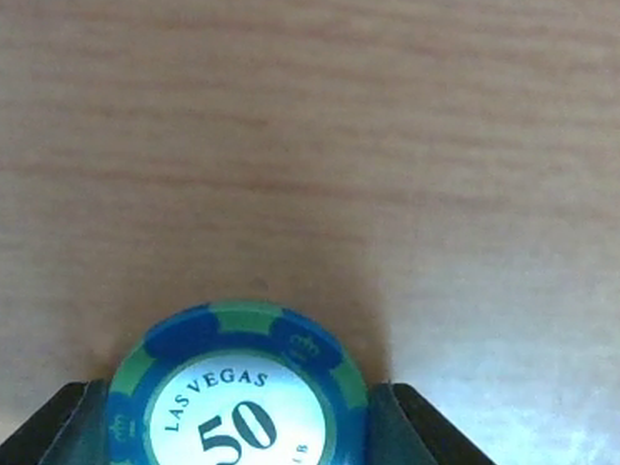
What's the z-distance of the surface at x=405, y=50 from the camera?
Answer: approximately 3.4 inches
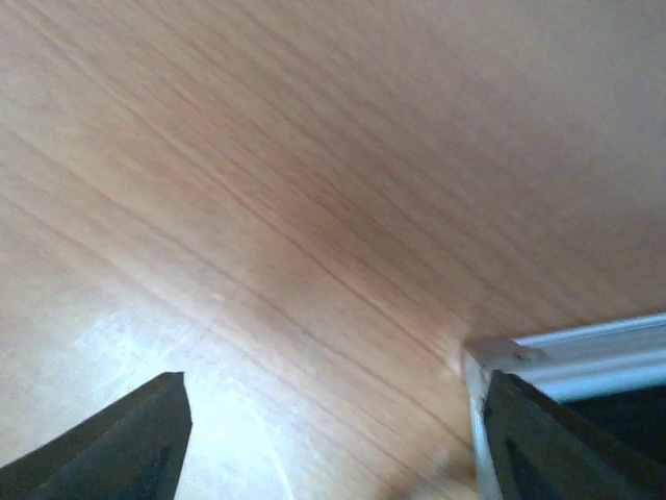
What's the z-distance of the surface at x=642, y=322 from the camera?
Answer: approximately 5.1 inches
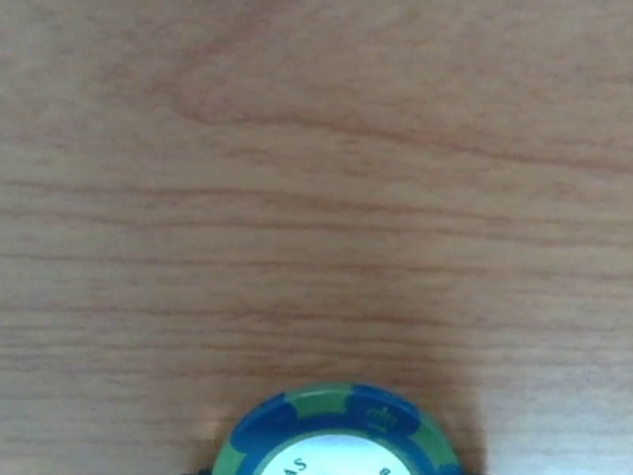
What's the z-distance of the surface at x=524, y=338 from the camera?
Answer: approximately 3.4 inches
